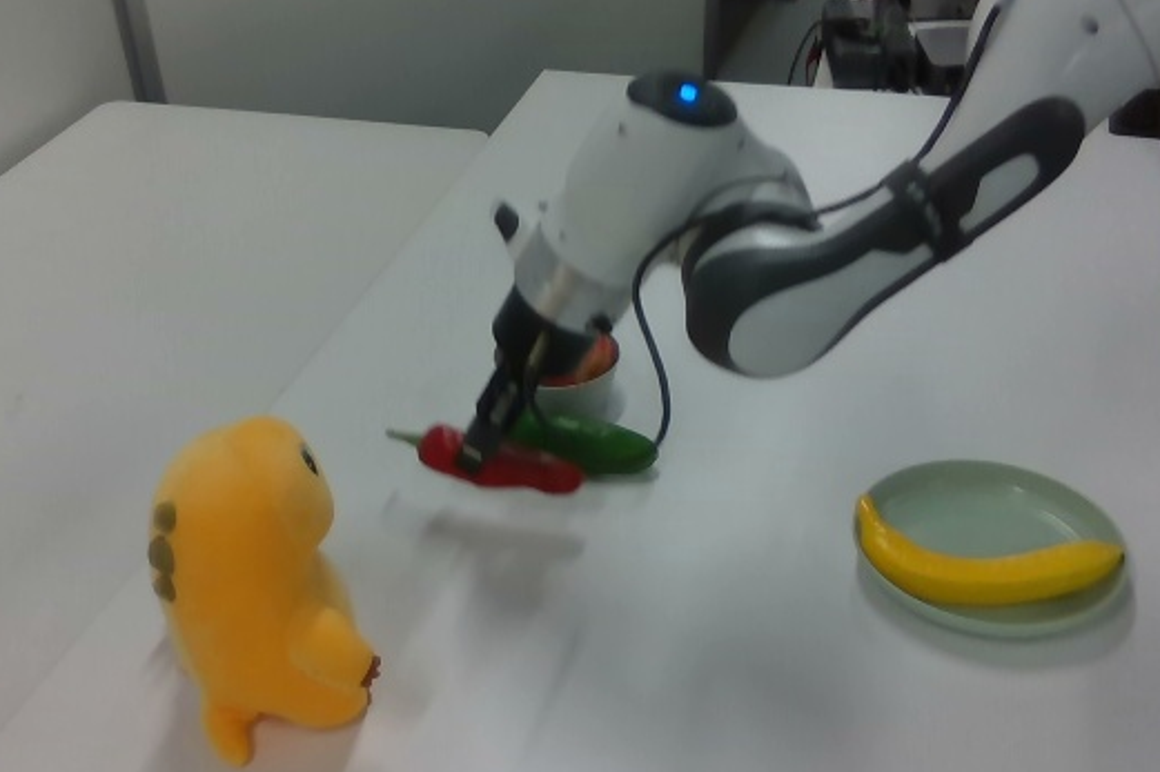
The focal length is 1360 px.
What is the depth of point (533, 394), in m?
1.02
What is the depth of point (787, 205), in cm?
88.4
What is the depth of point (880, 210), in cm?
81.9
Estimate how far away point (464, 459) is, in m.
1.06
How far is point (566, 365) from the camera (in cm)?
98.5
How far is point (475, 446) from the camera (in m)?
1.03
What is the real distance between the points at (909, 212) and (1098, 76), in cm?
13.3
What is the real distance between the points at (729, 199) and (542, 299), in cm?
14.4
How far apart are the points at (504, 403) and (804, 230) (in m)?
0.25
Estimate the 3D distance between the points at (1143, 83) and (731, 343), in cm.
28.8
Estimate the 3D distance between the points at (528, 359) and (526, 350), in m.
0.007
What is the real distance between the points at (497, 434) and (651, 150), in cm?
24.6
